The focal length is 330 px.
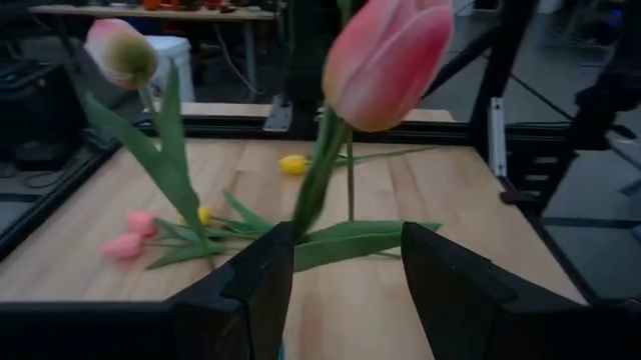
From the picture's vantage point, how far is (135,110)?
2.728m

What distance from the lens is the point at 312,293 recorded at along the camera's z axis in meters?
0.386

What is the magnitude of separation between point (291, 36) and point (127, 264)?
0.448 m

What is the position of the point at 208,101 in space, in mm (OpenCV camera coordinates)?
(-992, -712, 2818)

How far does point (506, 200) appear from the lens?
533 mm

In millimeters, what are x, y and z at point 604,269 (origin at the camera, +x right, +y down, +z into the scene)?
(1299, 399, 1480)

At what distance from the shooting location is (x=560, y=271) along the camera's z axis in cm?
42.1

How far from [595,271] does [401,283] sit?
1601mm

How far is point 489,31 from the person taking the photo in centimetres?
56.7

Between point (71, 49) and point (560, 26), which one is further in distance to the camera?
point (560, 26)

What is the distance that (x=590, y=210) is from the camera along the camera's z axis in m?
1.832

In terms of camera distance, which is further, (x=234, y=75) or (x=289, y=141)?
(x=234, y=75)

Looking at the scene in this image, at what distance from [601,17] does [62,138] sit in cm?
624.8

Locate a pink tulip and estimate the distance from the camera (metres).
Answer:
(386, 60), 0.094 metres

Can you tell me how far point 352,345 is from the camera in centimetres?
33.7

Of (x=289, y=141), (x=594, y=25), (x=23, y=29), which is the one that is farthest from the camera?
(x=594, y=25)

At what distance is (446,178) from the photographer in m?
0.587

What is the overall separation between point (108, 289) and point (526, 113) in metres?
3.402
